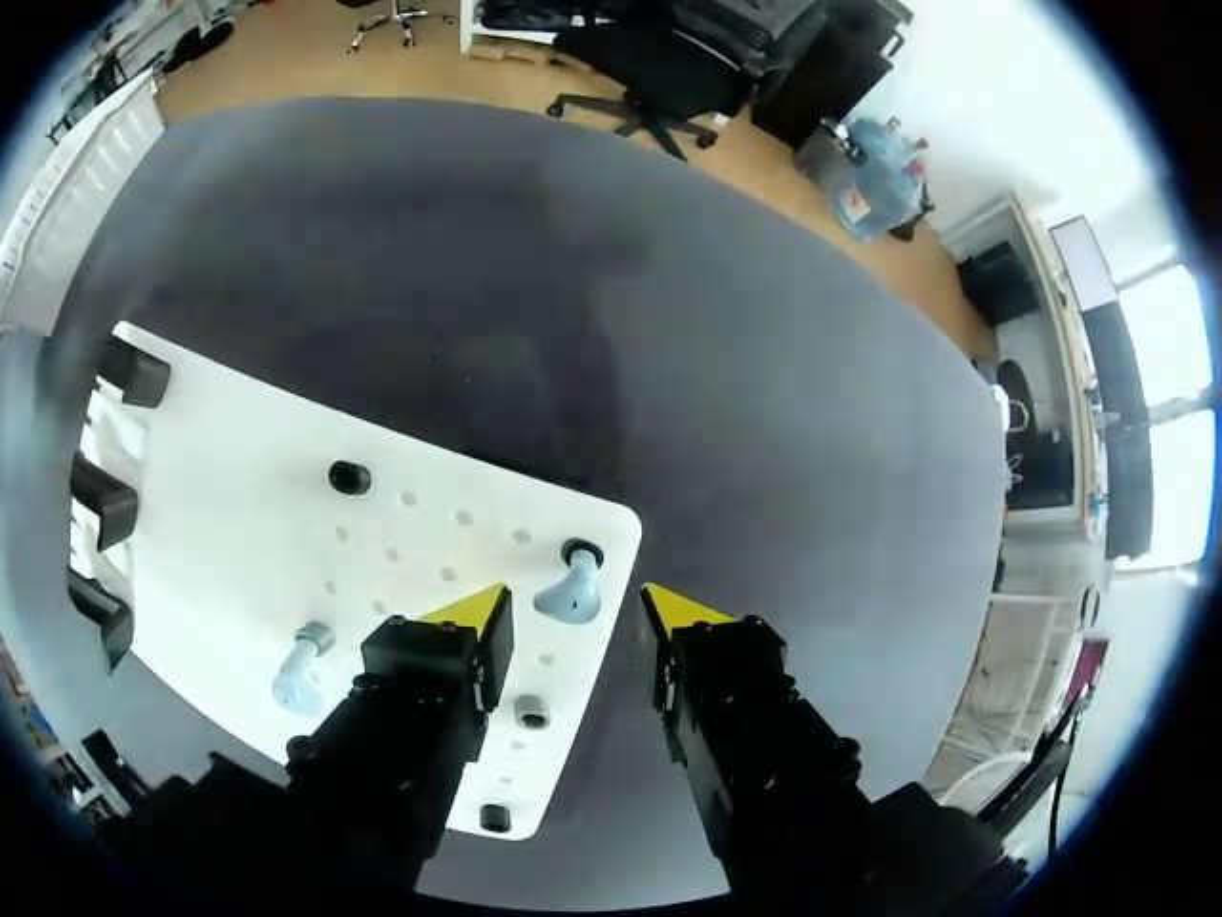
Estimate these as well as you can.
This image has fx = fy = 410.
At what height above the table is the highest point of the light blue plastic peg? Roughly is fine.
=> about 0.04 m
